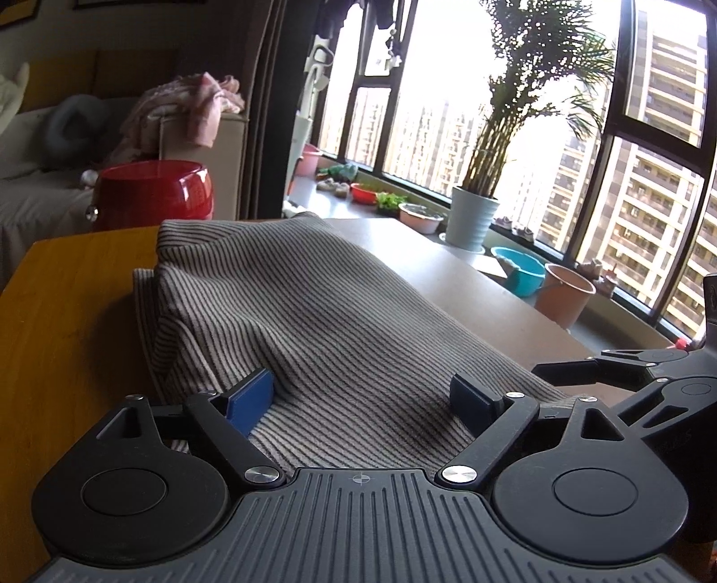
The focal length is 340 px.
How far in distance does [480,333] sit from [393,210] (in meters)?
2.436

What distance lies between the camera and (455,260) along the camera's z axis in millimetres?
440

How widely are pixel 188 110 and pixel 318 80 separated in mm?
1305

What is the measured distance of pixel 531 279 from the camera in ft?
5.364

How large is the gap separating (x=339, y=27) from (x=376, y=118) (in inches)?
45.44

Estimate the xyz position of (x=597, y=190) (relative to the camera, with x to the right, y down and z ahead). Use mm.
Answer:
(1442, -620, 1589)

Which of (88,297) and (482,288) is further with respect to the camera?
(482,288)

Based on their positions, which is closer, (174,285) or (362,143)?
(174,285)

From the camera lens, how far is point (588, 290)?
4.834 ft

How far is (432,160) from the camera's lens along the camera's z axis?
2695mm

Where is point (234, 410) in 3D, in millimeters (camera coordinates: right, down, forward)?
(-42, 40, 104)

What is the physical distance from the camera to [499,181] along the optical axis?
2046 millimetres

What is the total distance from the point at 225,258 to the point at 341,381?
0.122 metres

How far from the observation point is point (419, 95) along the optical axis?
2.606 meters

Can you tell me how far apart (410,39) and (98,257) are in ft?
10.834

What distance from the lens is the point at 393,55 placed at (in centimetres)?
257.5

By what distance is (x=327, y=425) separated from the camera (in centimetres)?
13.3

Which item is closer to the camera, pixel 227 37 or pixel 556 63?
pixel 227 37

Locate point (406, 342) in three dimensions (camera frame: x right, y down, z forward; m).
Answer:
(0.027, 0.029, 0.188)

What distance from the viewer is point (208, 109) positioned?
2.256 feet

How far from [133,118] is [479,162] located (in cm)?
187.3

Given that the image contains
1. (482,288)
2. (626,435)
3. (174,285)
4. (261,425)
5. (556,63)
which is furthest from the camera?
(556,63)

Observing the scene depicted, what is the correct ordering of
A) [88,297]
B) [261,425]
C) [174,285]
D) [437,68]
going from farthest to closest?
[437,68], [88,297], [174,285], [261,425]
